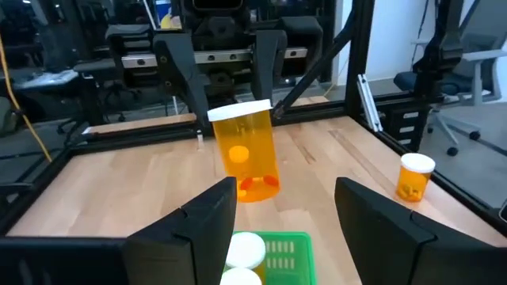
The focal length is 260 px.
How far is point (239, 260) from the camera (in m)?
0.259
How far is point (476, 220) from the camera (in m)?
0.364
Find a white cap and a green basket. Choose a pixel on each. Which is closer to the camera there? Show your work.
White cap: at (236, 110), depth ≈ 16.2 cm
Green basket: at (289, 252), depth ≈ 30.5 cm
Compare the depths: 16.2 < 30.5
Closer to the camera: white cap
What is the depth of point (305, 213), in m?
0.402
